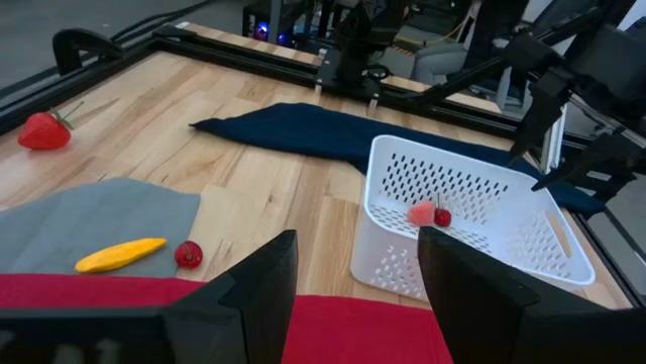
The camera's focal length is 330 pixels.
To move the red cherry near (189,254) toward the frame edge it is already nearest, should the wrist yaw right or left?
Right.
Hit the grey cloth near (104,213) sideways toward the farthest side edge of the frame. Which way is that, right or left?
Right.
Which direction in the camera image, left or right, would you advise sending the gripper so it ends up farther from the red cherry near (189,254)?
Right.
